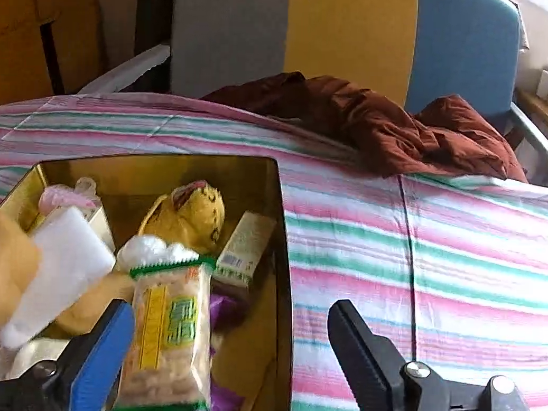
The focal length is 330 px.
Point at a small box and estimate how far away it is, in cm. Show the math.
Pixel: (245, 250)
Edges: (227, 241), (261, 257)
Span in pixels = sqrt((261 - 227)^2 + (257 - 241)^2) = 38 px
True span: about 3.0 cm
Distance from the camera = focal length * true span / span in pixels = 330 * 3.0 / 38 = 26.1 cm
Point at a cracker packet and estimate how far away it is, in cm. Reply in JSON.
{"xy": [169, 337], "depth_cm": 16.9}
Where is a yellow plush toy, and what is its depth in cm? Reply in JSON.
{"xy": [195, 211], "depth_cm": 26.1}
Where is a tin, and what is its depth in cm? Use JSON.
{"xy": [285, 269], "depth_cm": 21.5}
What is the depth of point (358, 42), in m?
0.783
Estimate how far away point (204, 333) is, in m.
0.176
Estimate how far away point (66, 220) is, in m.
0.202
